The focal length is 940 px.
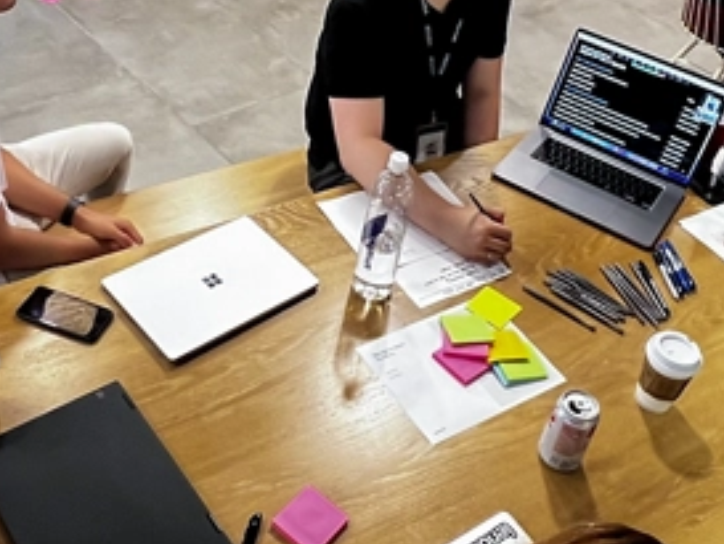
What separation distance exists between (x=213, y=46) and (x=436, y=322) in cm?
275

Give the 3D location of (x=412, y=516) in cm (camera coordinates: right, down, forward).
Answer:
(7, 32, 121)

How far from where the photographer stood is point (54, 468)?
117 cm

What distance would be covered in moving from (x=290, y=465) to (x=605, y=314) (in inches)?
24.2

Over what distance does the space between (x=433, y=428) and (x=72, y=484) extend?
509 millimetres

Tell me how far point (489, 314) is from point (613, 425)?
0.88 ft

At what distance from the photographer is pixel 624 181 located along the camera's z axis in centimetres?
185

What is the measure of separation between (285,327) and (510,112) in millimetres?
2394

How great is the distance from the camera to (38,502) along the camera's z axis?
1127 mm

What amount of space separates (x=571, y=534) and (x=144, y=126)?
296 cm

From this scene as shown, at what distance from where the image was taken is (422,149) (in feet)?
7.22

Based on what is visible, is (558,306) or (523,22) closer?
(558,306)

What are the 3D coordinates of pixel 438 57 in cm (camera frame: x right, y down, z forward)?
(16, -46, 215)

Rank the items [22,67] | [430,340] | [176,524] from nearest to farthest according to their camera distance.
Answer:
[176,524]
[430,340]
[22,67]

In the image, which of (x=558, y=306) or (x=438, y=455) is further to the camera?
(x=558, y=306)

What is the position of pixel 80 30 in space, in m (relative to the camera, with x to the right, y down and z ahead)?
(-1.18, -1.00, 3.97)

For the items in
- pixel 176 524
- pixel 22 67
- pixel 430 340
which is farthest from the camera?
pixel 22 67

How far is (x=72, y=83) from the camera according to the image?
364 cm

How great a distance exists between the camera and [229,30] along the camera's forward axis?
407 centimetres

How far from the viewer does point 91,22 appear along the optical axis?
158 inches

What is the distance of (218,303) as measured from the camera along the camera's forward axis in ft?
4.85

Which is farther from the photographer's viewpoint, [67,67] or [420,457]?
[67,67]

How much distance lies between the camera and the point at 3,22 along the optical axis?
13.0 feet
